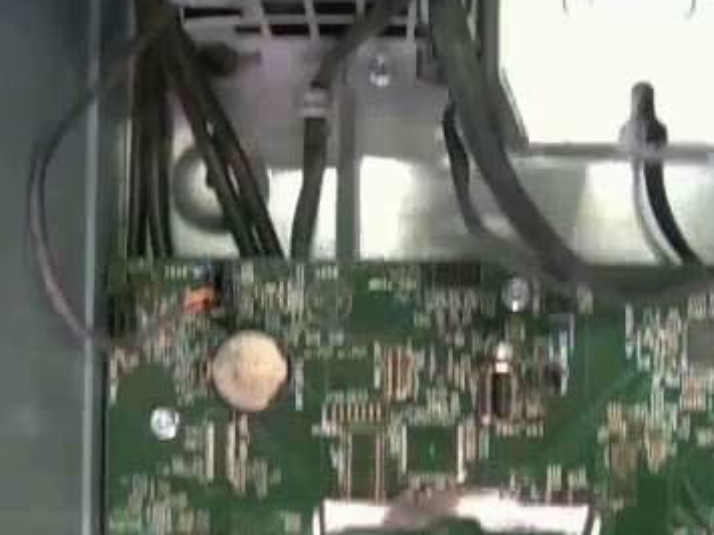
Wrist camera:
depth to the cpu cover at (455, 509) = 20.8 cm
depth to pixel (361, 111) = 23.7 cm
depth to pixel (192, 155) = 23.8 cm
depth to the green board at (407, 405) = 21.2 cm
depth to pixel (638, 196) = 23.0 cm
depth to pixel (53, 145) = 18.4 cm
